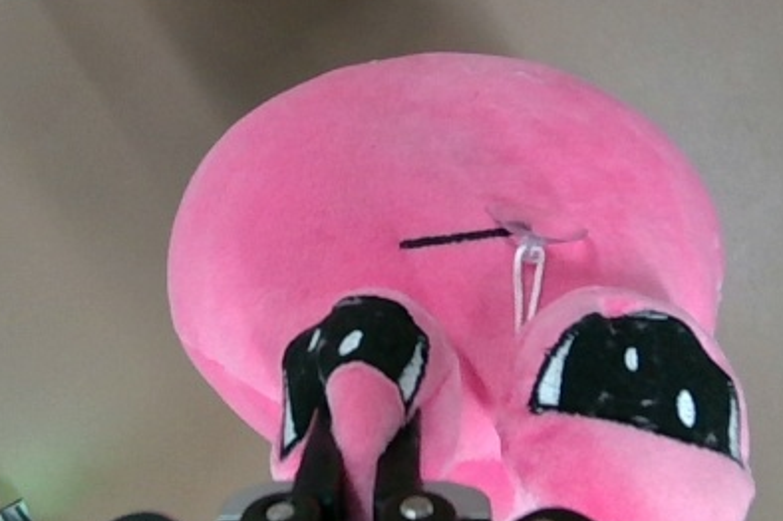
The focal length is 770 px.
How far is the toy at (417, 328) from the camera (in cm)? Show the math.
Physical size: about 15.0 cm
Edges: (193, 360), (720, 285)
Size in pixels = sqrt((720 - 193)^2 + (360 - 285)^2) = 532 px
Distance = focal length * physical size / size in pixels = 770 * 15.0 / 532 = 21.7 cm
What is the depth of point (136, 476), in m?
0.63
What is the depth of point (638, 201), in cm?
21.2
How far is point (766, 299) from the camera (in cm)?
54.5
